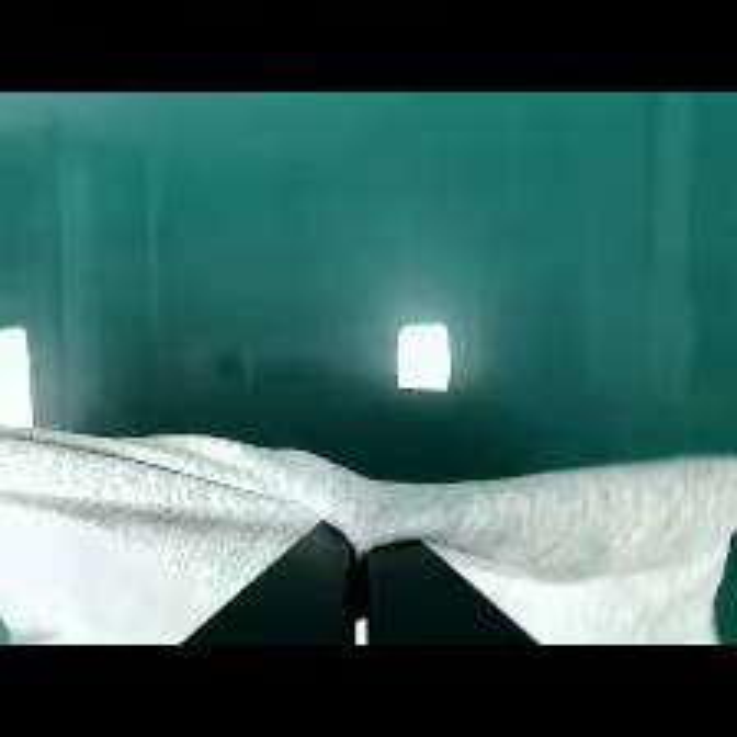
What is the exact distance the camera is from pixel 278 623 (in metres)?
0.109

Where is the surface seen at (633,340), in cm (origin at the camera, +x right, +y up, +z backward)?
(11.5, 2.5, -27.8)

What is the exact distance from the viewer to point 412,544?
0.140 meters

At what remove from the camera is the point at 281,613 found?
0.112 m

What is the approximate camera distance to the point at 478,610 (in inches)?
4.39

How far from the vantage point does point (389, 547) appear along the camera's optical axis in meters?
0.138

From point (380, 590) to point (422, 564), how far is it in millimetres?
12

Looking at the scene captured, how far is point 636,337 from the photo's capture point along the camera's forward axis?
27.8cm

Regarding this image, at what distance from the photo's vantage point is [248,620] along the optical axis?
11.0 centimetres

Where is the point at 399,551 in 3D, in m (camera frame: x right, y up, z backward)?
(0.014, -0.025, -0.135)

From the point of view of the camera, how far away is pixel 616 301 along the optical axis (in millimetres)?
279

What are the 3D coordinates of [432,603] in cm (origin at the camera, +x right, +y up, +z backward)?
(1.7, -2.9, -11.4)

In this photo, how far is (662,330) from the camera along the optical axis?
0.280m
